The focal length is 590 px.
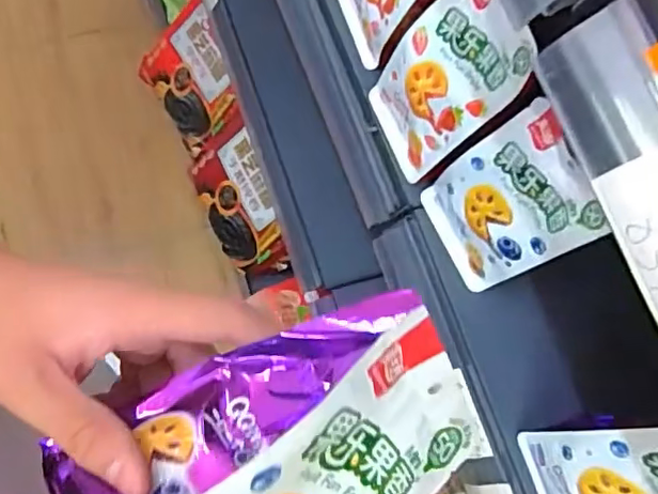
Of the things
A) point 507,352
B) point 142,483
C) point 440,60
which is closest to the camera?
point 142,483

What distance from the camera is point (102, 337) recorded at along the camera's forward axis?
0.203m

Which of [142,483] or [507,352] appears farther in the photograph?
[507,352]

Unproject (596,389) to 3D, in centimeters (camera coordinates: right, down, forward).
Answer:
(19.2, 10.9, 50.0)

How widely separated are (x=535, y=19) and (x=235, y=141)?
93.6 cm

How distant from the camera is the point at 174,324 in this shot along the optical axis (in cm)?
21.0

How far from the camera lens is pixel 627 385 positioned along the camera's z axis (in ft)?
1.608

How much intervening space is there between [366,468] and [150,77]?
1.277 metres

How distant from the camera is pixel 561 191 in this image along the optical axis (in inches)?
16.91

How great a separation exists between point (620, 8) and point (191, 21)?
3.606 feet

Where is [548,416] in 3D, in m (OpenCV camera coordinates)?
(0.164, 0.134, 0.512)

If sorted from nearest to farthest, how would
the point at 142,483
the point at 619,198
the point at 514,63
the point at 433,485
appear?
1. the point at 142,483
2. the point at 433,485
3. the point at 619,198
4. the point at 514,63

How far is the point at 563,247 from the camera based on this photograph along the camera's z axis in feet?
1.423

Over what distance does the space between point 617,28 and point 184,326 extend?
0.215 metres

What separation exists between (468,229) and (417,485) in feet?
0.976

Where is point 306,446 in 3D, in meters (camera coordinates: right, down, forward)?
(-0.008, 0.062, 0.186)

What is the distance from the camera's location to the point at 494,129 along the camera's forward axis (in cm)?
45.8

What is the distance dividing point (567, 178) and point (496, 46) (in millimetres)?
105

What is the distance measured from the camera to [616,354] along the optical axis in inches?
19.57

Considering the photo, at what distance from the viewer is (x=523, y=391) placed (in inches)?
20.72

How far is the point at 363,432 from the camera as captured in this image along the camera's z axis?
21.4 centimetres

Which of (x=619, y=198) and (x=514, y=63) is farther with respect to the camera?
(x=514, y=63)
